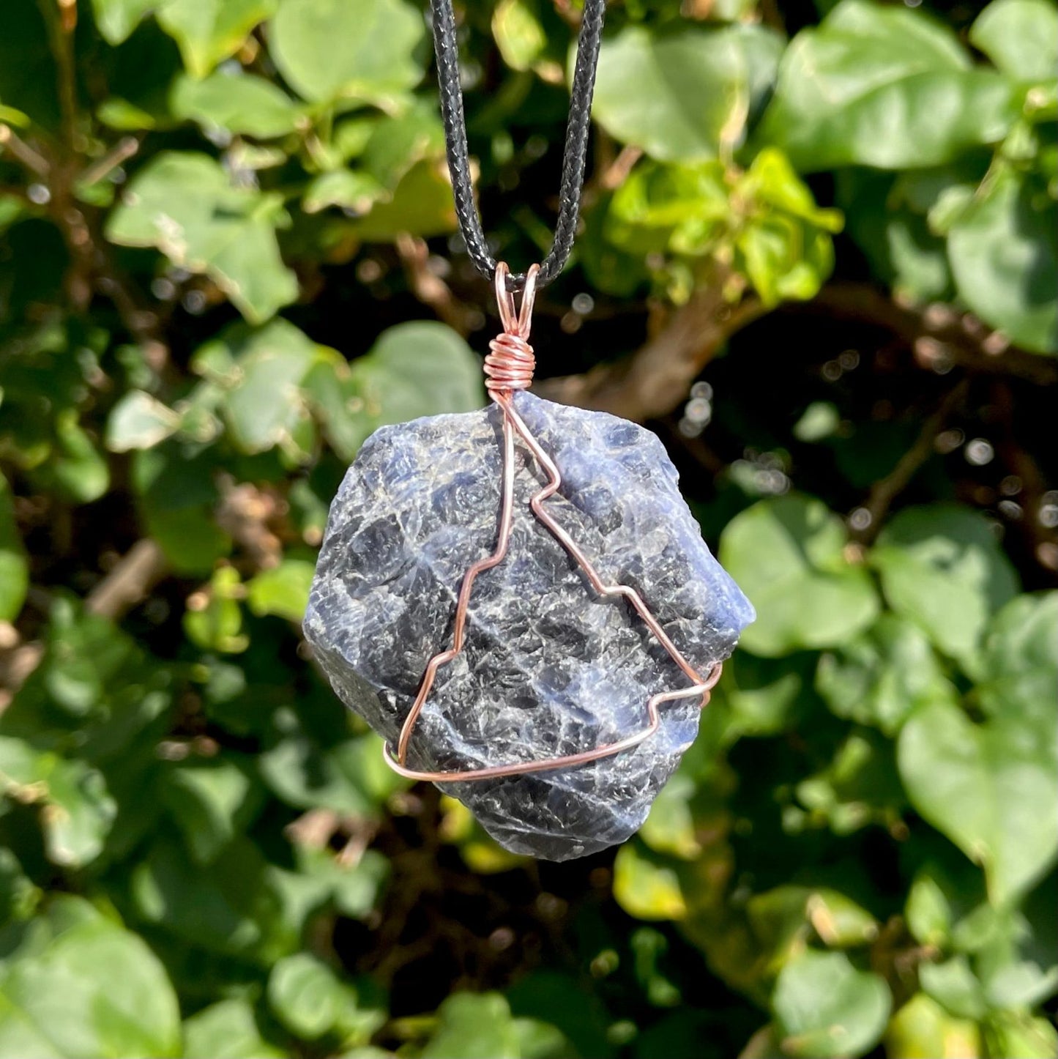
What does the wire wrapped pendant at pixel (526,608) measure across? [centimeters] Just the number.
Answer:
4.3
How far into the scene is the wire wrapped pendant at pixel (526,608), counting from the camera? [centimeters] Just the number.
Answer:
17.0
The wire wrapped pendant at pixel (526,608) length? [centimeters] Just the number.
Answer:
6.3
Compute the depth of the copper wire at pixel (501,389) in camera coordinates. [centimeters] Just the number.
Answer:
17.3
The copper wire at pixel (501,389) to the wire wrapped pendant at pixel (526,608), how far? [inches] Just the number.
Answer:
0.9
